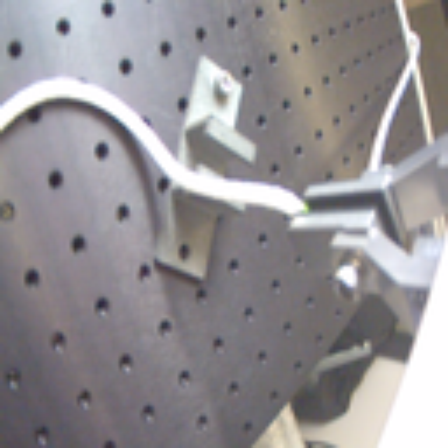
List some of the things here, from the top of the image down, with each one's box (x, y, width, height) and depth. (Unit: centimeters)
- metal bracket: [158, 56, 98, 224]; 17.6 cm
- metal bracket: [308, 340, 66, 45]; 122.8 cm

